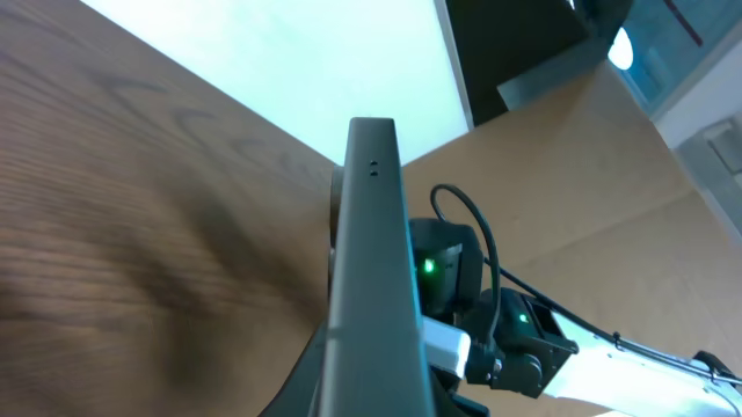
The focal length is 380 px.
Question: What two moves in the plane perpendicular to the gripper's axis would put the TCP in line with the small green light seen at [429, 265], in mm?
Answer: The gripper should go 39 mm to the right and 80 mm down.

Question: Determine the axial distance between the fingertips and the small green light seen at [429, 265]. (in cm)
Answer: Still 14.9 cm.

